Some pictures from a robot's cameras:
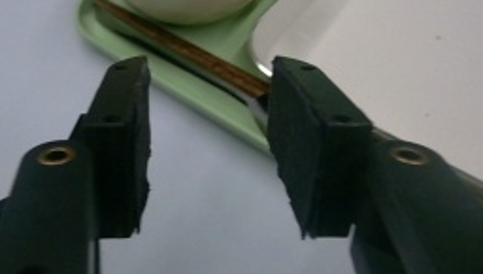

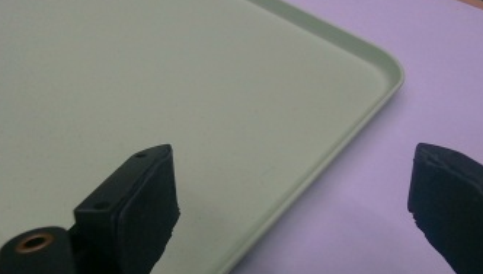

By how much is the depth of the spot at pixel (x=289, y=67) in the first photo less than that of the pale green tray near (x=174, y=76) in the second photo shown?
4.4 inches.

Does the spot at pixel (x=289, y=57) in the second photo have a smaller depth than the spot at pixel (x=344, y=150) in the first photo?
Nope.

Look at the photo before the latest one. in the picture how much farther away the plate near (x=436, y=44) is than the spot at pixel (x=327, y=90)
5.3 inches.

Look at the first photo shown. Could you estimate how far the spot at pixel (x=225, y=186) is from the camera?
7.7 inches.

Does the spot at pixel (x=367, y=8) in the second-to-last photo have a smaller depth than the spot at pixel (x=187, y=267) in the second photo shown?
Nope.

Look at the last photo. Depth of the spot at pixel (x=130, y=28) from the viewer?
9.9 inches.

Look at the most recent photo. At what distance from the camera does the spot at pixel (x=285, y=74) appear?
8.9 inches.

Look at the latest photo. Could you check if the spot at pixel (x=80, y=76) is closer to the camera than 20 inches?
Yep.

